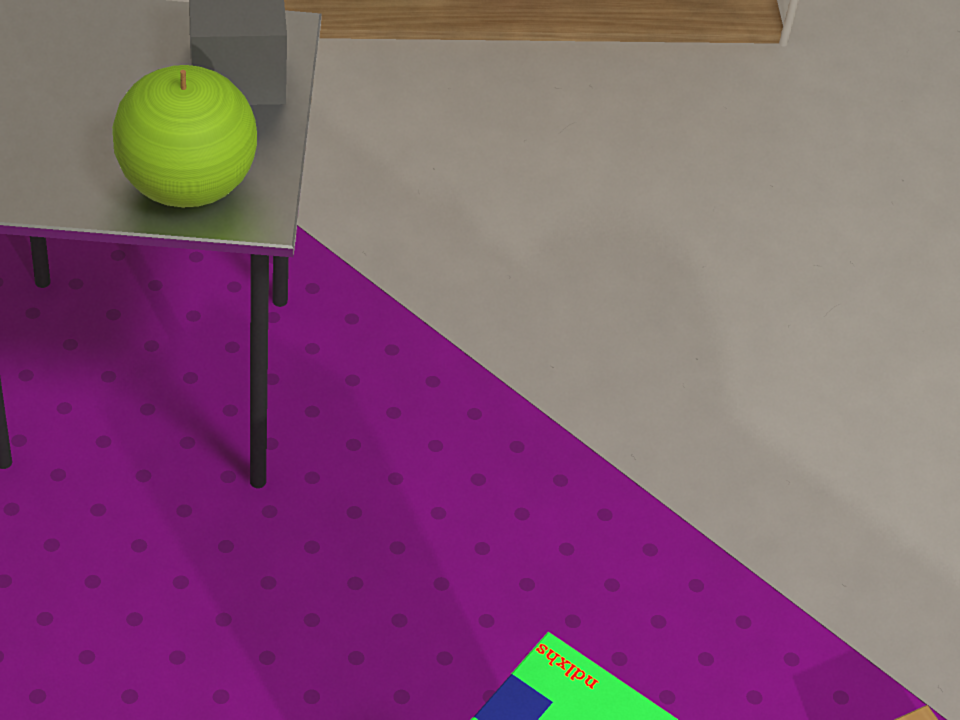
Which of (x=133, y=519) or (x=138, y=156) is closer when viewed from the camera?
(x=138, y=156)

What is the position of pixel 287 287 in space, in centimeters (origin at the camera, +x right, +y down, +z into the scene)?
(-11.0, -4.2, 124.1)

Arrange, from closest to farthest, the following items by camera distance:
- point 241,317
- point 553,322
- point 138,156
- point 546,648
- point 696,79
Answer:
point 546,648, point 138,156, point 241,317, point 553,322, point 696,79

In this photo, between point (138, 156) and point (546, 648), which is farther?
point (138, 156)

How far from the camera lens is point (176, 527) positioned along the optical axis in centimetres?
114.7

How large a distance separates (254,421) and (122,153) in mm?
196

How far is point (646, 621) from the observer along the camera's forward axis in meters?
1.135

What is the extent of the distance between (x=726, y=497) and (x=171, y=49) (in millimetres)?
1071

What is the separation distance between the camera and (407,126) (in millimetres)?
2309

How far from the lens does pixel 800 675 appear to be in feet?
3.680

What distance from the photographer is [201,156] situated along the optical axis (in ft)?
3.175

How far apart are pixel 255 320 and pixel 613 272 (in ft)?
3.838

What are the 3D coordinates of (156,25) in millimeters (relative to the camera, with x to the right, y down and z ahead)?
(-162, -168, 1085)

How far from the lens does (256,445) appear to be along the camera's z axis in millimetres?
1138

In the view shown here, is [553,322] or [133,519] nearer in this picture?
[133,519]

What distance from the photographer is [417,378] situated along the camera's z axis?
1.225 metres

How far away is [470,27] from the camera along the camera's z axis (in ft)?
7.862

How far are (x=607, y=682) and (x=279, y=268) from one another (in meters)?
0.417

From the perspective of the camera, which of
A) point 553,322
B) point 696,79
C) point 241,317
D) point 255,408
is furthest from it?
point 696,79

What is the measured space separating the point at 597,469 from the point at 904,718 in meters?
0.229

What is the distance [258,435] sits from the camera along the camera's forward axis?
1131 mm

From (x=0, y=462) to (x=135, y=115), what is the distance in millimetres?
269

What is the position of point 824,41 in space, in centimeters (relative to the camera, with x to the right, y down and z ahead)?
(39.0, -36.1, 245.0)
